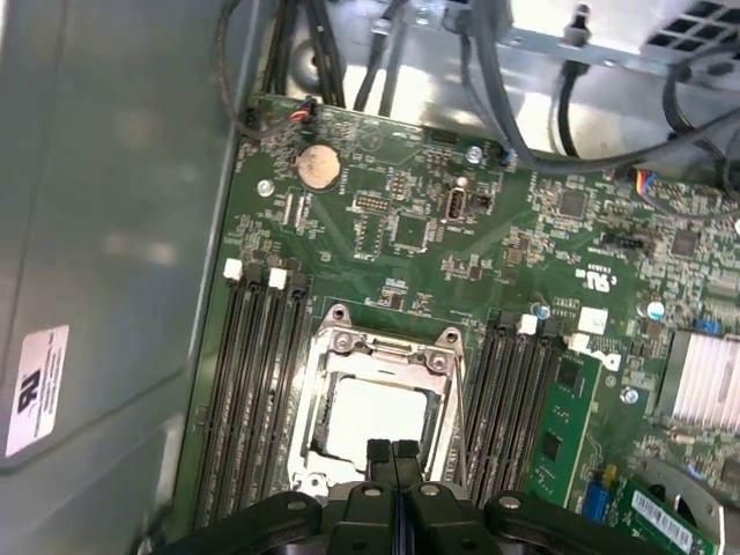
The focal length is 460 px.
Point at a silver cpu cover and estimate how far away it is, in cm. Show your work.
Location: (374, 386)
Edge pixels: (300, 394), (455, 424)
Span in pixels = sqrt((455 - 300)^2 + (424 - 394)^2) = 158 px
Real span: about 7.7 cm
Depth = focal length * real span / span in pixels = 460 * 7.7 / 158 = 22.4 cm
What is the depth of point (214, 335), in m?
0.223
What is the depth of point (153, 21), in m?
0.130
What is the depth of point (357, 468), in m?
0.220
